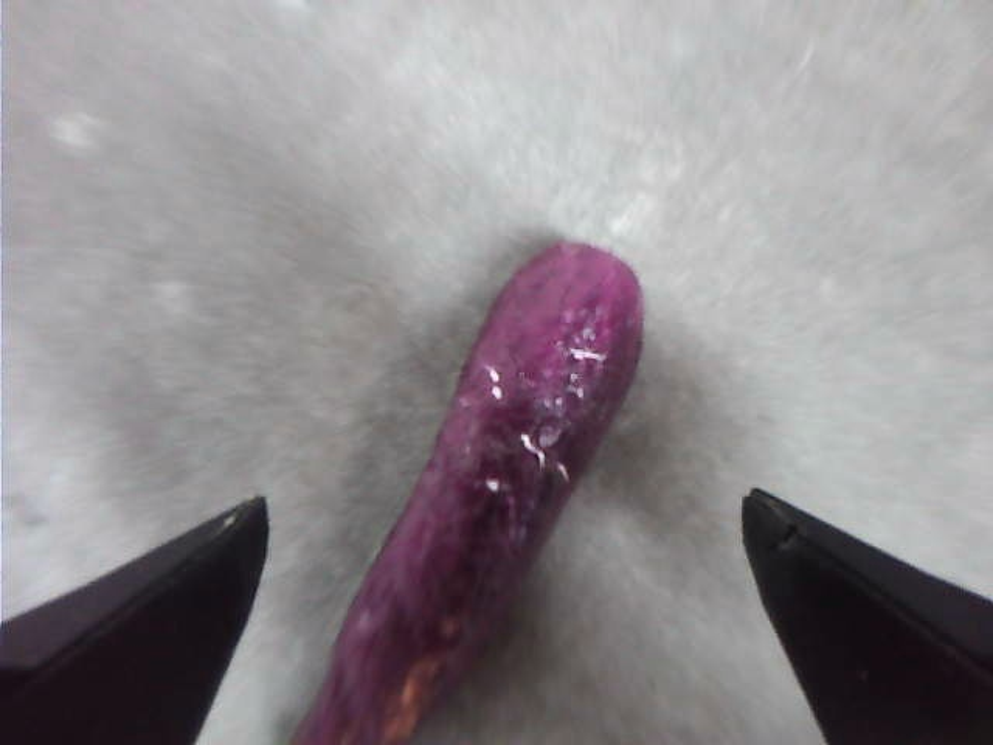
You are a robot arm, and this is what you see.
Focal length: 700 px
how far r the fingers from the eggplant 1.5 in
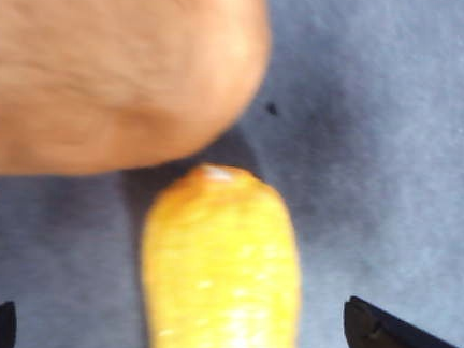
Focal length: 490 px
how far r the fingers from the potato 2.9 in
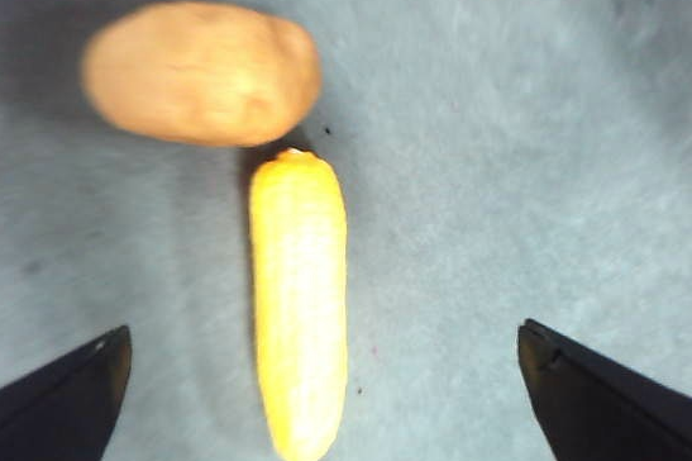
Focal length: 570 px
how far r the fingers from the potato 5.2 in
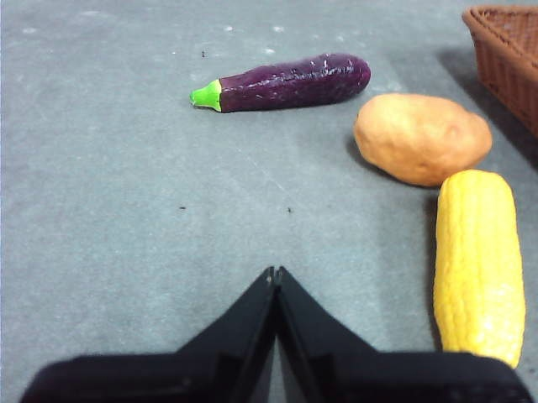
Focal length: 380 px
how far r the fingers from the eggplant 9.7 in
